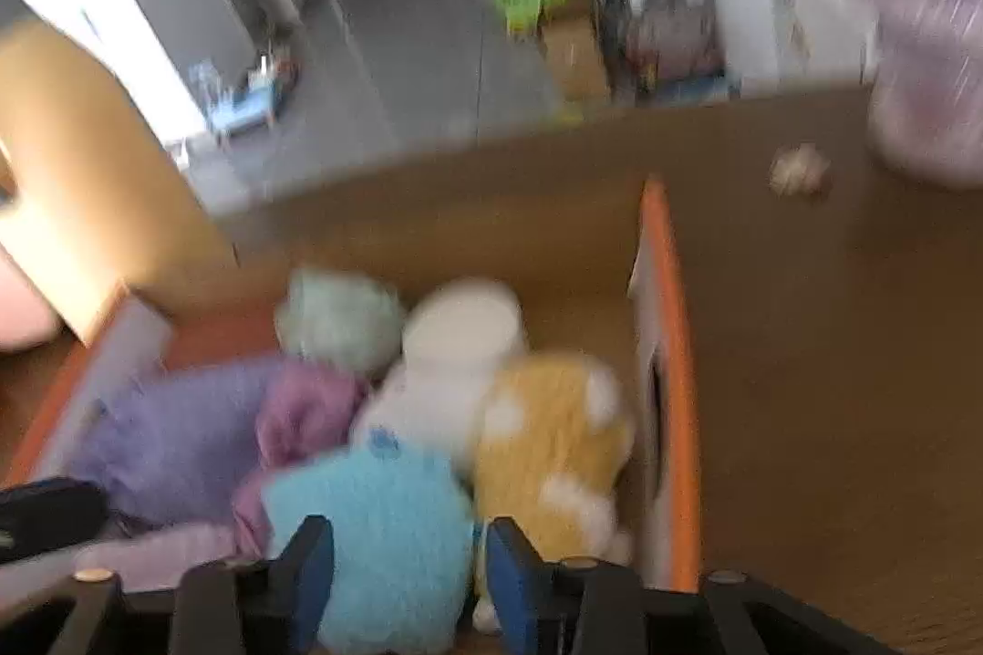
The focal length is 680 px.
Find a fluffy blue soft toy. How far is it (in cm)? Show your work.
Location: (398, 514)
Endpoints: (361, 448), (385, 653)
Size in pixels = √((385 - 361)² + (653 - 448)²) = 206 px
Actual size ≈ 7.7 cm
Depth = focal length × actual size / size in pixels = 680 × 7.7 / 206 = 25.4 cm
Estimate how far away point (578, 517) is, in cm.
22.4
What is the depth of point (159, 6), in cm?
245.5
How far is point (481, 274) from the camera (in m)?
0.355
